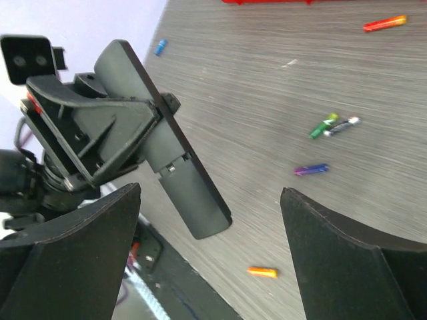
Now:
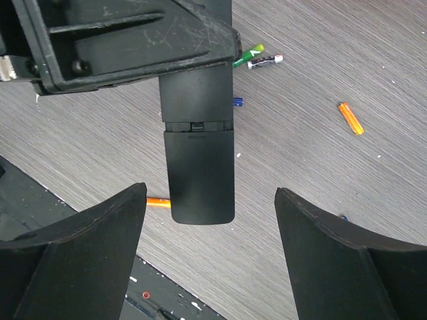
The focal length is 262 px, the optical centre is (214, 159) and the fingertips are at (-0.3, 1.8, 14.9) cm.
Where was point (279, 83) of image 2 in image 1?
[363, 142]
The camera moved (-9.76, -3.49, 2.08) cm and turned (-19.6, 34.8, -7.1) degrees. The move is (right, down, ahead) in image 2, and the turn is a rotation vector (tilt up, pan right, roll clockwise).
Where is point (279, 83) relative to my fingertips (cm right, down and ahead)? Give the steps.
In image 1: (363, 142)
Lens distortion: small
Corrected for the turn = (363, 142) rotated by (19.6, -34.8, 7.1) degrees = (199, 61)
Disparity in x = 199 - 279 = -80 px
Pixels from centre = 199 - 214 = -15 px
Depth = (focal length * move right - pixels from centre * move ahead) / disparity = (262 * (-9.76) - (-15) * 2.08) / (-80) = (-2557.12 - (-31.2)) / (-80) = -2525.92 / (-80) = 31.6 cm
Right of the camera = (x - centre x) * depth / focal length = (279 - 214) * 31.6 / 262 = 7.8 cm
Down from the camera = (y - centre y) * depth / focal length = (83 - 159) * 31.6 / 262 = -9.2 cm
Offset = (right, down, depth) - fingertips = (7.8, -9.2, 31.6) - (-0.3, 1.8, 14.9) = (8.1, -11.0, 16.7) cm
Would the fingertips close on that exact spot? no
